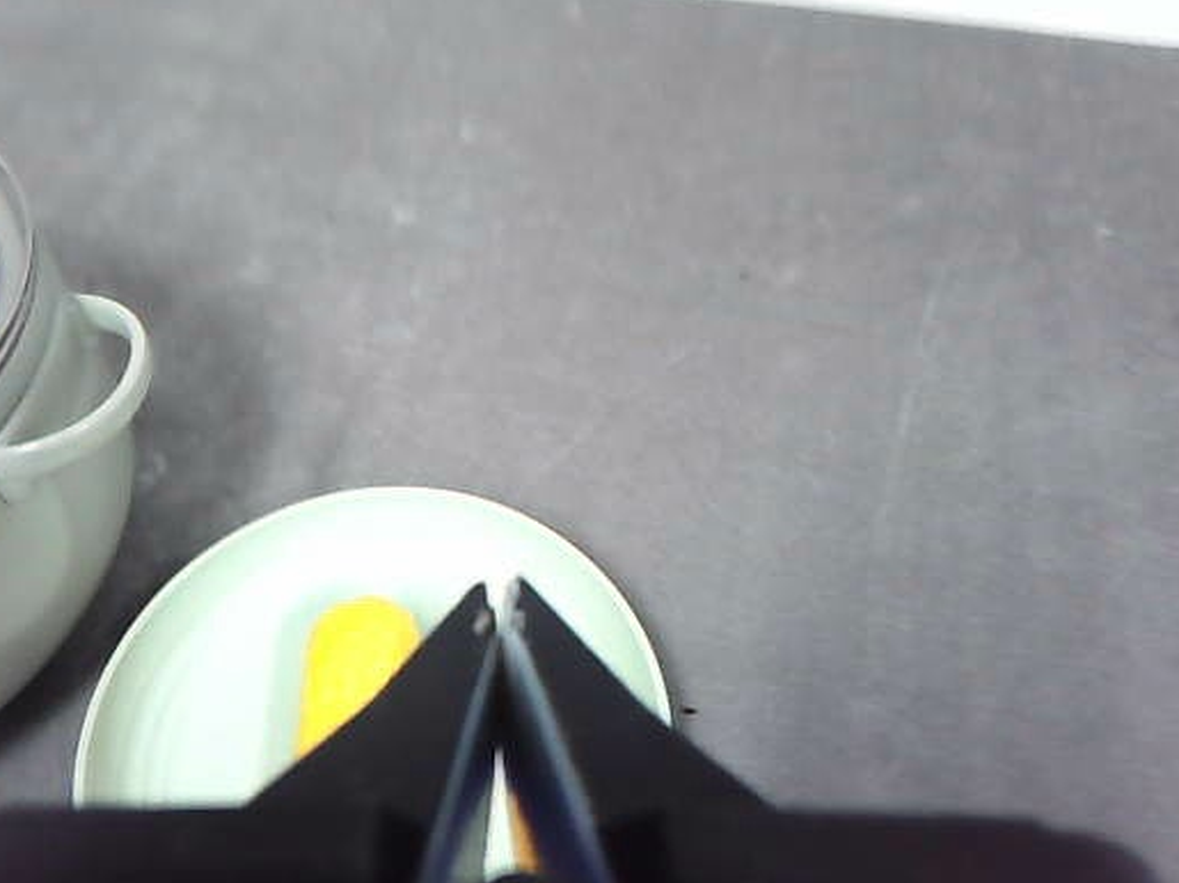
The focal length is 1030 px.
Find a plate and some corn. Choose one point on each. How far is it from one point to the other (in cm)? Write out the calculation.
Plate: at (207, 708), depth ~ 38.0 cm
Corn: at (351, 666), depth ~ 35.2 cm
Gap across the image ~ 6.1 cm
Depth gap = 38.0 - 35.2 = 2.8 cm
Distance = sqrt(gap across the image**2 + depth gap**2) = sqrt(6.1**2 + 2.8**2) = 6.7 cm
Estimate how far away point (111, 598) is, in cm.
41.5
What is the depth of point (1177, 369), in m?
0.50
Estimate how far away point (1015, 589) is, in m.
0.42
